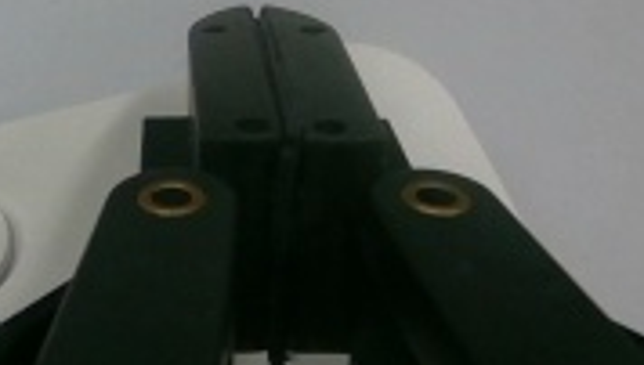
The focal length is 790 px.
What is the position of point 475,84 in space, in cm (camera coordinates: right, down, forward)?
(3.0, -2.0, 16.1)

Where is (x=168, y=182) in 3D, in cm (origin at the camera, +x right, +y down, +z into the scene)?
(-1.5, 0.0, 7.6)

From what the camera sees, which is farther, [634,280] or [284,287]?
[634,280]

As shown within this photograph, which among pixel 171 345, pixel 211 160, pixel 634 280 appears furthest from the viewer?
pixel 634 280

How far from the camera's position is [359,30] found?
0.533 ft

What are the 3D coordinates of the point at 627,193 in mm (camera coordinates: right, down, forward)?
(56, 2, 156)

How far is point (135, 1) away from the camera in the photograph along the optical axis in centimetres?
15.7

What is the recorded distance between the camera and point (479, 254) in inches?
2.75

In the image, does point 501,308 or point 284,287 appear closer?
point 501,308

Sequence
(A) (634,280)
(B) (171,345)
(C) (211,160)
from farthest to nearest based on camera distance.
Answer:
(A) (634,280) > (C) (211,160) > (B) (171,345)

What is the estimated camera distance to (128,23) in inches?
6.08

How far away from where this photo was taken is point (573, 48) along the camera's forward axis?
16.9 cm

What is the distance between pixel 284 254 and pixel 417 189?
0.051 feet

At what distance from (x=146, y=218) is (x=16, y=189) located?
43 millimetres

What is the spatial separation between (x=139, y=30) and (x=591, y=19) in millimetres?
95

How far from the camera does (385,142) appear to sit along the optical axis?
0.09 m

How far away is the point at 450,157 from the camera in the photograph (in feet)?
0.38

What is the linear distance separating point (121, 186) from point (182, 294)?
0.060 ft

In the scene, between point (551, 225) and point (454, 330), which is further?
point (551, 225)

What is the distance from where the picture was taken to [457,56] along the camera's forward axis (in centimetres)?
16.4

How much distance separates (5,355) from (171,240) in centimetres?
1.7

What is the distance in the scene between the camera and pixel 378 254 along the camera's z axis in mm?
75

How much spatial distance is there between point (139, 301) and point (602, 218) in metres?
0.11
